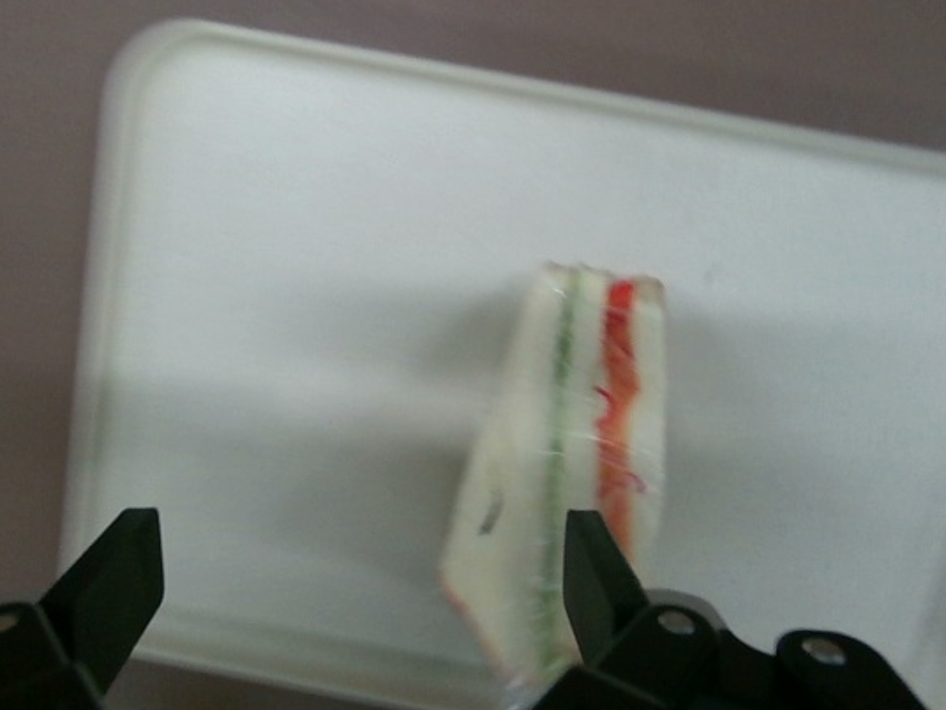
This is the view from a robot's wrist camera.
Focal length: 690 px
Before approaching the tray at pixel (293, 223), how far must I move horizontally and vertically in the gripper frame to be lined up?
left 3.8 centimeters, up 6.4 centimeters

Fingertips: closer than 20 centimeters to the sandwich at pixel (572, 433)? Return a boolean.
true

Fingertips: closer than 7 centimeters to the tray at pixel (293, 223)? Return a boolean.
false

